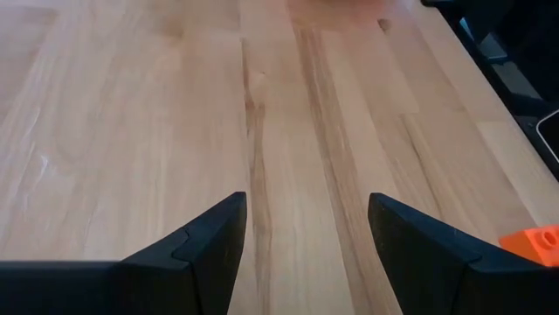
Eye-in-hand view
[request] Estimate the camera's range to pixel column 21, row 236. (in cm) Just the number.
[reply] 13.1
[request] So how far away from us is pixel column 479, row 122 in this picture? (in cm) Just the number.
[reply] 23.4
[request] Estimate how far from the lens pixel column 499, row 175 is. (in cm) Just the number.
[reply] 20.5
